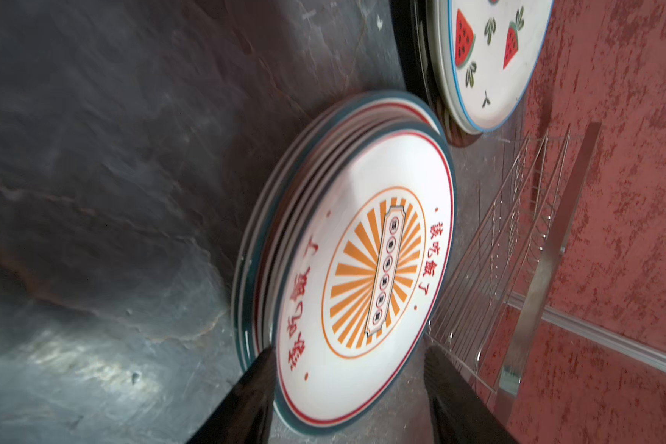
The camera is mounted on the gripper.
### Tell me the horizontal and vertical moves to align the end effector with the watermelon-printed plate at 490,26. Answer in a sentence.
Move 118 mm to the right and 124 mm up.

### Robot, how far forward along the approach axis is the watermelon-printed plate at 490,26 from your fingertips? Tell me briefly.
Estimated 194 mm.

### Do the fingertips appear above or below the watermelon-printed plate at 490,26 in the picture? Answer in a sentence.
In the picture, the fingertips are below the watermelon-printed plate at 490,26.

